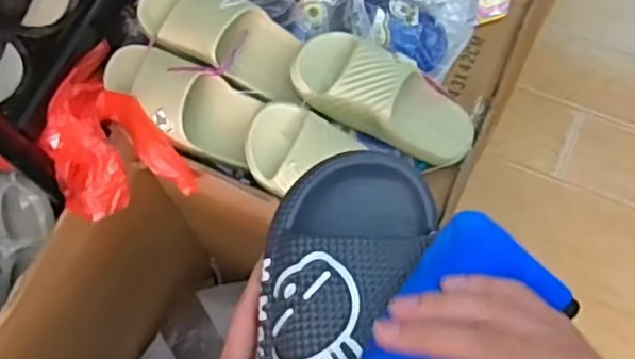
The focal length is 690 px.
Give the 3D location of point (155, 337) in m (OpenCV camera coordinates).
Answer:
(-0.297, 0.289, 1.266)

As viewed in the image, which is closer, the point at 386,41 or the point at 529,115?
the point at 386,41

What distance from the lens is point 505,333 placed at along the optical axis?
36.0cm

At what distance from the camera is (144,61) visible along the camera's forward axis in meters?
0.796

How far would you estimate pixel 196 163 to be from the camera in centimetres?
79.4

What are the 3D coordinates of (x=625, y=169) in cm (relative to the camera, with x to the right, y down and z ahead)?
(75.9, -2.4, 169.6)

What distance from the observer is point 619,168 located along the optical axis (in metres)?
1.700

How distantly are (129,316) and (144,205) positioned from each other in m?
0.211

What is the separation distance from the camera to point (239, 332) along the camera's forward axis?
0.430 m

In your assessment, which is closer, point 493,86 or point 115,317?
point 493,86

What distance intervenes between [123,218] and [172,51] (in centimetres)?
48.4

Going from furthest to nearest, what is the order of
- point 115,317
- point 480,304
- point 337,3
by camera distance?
point 115,317 > point 337,3 > point 480,304

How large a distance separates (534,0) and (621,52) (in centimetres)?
109.7

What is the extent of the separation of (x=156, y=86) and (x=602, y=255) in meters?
1.264

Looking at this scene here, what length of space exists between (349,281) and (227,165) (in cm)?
43.5

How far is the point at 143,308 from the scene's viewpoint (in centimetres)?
125.1

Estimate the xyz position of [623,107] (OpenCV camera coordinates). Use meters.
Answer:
(0.861, -0.203, 1.937)

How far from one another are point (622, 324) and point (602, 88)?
2.194ft

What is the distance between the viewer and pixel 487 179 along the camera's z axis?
1.721m

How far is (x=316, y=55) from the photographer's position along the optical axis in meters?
0.790

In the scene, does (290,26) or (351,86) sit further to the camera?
(290,26)

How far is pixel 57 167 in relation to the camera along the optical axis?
80.0 centimetres

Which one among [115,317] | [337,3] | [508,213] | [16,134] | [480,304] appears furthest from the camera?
[508,213]
